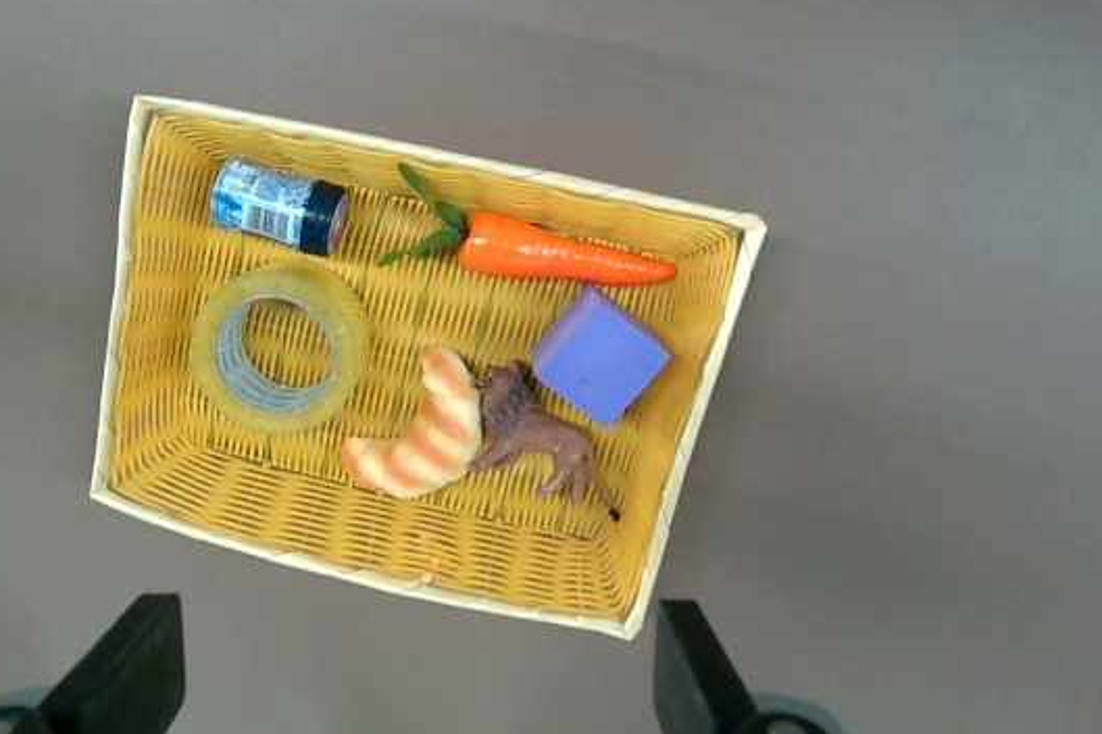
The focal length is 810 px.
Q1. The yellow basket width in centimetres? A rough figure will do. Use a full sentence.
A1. Width-wise, the yellow basket comes in at 38 centimeters.

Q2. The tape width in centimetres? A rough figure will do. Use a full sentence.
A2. Width-wise, the tape comes in at 11 centimeters.

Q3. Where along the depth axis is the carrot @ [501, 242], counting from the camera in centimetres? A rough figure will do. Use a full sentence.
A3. The distance between the lens and the carrot @ [501, 242] is 52 centimeters.

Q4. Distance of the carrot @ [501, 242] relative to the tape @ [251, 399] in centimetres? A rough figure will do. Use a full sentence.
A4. The vector from the tape @ [251, 399] to the carrot @ [501, 242] has a length of 20 centimeters.

